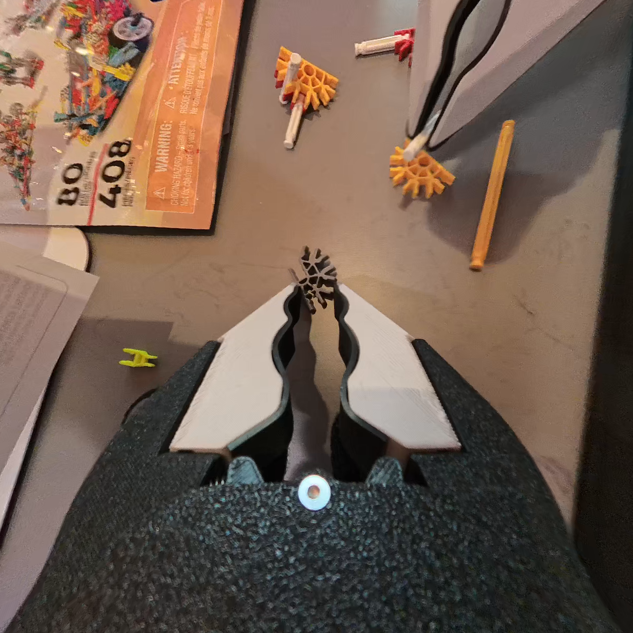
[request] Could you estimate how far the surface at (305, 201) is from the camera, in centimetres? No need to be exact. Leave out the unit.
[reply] 17
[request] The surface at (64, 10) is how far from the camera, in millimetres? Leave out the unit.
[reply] 219
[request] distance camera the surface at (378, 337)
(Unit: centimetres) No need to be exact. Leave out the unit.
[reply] 10
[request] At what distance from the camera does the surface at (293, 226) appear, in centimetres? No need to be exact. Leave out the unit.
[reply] 17
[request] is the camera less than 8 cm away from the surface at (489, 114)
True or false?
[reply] False
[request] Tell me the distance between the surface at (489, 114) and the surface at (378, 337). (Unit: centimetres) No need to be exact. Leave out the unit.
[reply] 16
